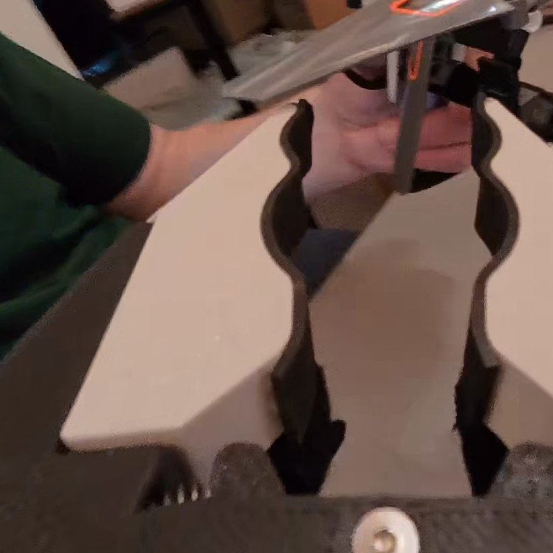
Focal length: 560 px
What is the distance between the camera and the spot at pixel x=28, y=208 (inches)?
16.3
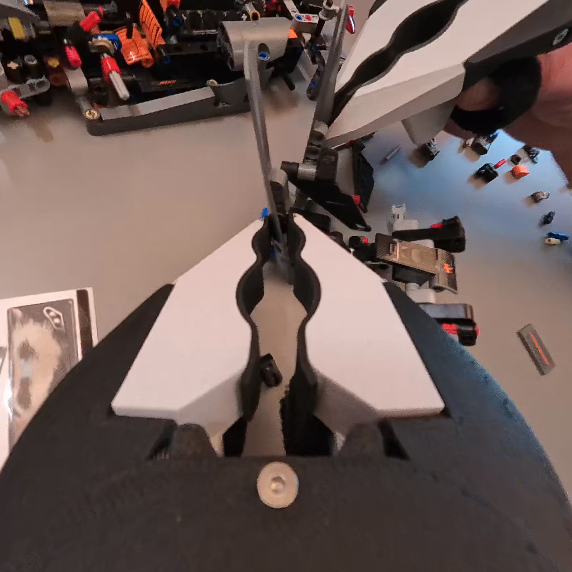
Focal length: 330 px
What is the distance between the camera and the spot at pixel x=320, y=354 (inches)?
3.0
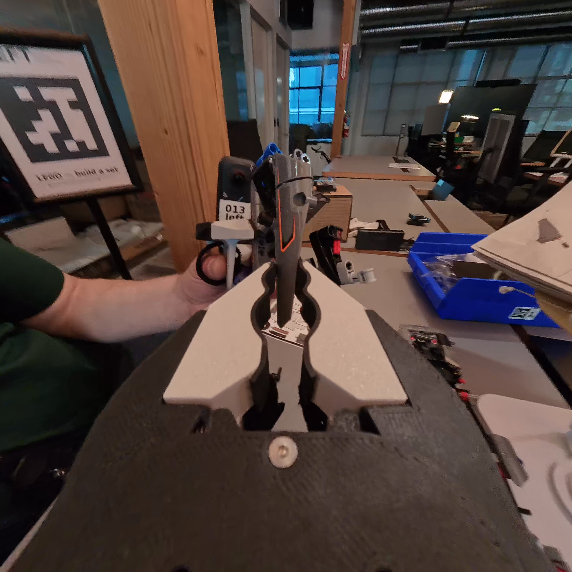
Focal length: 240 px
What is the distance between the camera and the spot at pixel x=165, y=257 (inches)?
91.0
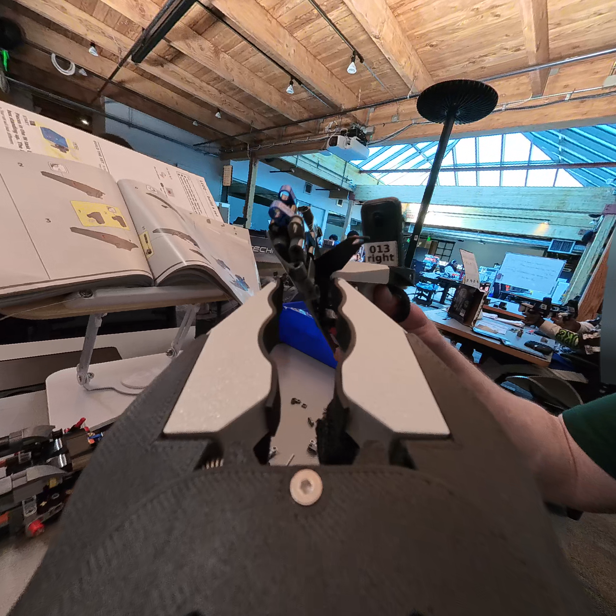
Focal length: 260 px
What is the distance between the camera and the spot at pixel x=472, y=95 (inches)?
52.1
